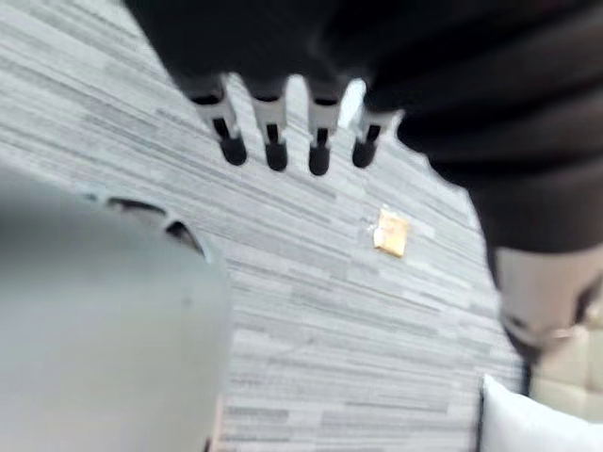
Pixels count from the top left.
Tell me if pixel (480, 238) is nearer to the camera than 90 inches. Answer yes or no.
yes

Tell me the distance between the camera and pixel (191, 70). I need it in inches. Leave out the unit.
2.8

I'd like to know which is nearer the camera: pixel (360, 61) or pixel (36, 62).
pixel (360, 61)

Quick one: depth of pixel (382, 127)? I need it in inches. Leave out the unit.
6.8

How much farther into the scene does pixel (412, 337) lie than pixel (241, 42)? I need it in inches. Leave out the unit.
29.6

